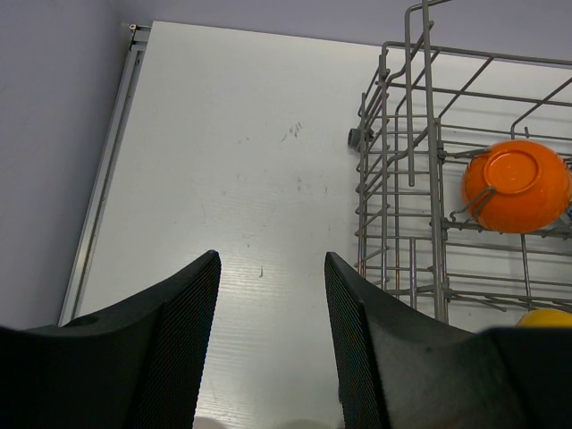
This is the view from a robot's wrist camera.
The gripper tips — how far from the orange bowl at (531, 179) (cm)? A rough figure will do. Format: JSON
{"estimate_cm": 36}

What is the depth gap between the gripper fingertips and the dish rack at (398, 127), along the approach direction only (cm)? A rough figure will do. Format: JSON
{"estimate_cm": 35}

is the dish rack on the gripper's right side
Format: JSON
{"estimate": true}

